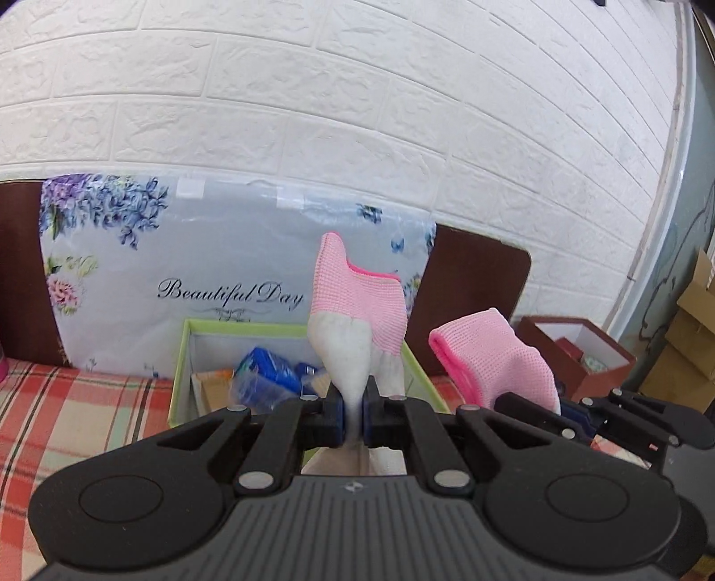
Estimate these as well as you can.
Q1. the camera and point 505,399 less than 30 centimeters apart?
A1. yep

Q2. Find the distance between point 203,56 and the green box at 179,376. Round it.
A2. 32 centimeters

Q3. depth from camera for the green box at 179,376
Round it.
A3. 28 centimeters

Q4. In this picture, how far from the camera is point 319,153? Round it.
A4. 34 centimeters

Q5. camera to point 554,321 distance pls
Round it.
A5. 61 centimeters

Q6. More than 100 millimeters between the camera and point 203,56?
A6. yep

